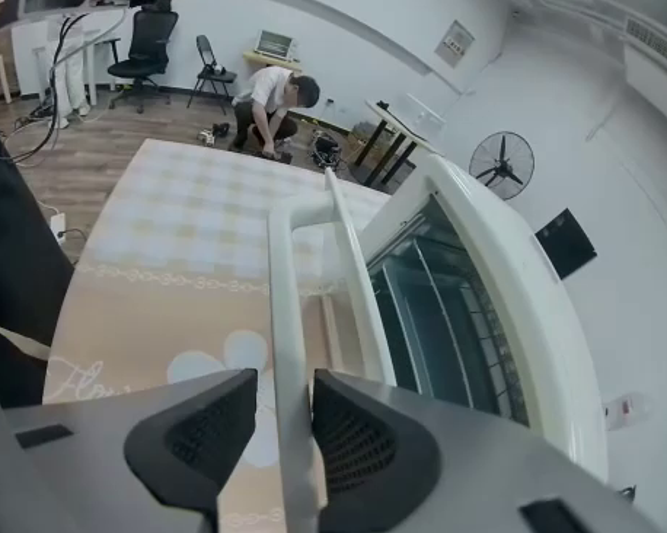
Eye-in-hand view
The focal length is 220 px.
### From the camera, how far is the spot at (386, 188)? Tell me briefly.
8.7 feet or so.

### Straight-line distance, the spot at (246, 213) to the spot at (140, 128)? Tell me briefly.
About 6.8 feet, straight-line.

### camera to the spot at (140, 128) longer than camera to the spot at (85, 267)? True or false?
True

